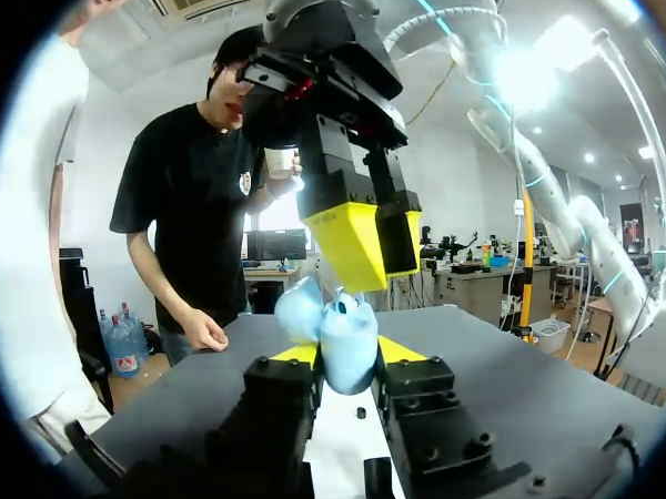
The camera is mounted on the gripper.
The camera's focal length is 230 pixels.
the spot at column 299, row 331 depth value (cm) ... 10
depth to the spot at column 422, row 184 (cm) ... 268
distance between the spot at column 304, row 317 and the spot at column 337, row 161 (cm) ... 7
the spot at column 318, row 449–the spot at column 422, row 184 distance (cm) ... 294
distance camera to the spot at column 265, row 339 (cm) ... 49
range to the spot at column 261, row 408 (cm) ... 6
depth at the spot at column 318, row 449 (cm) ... 16
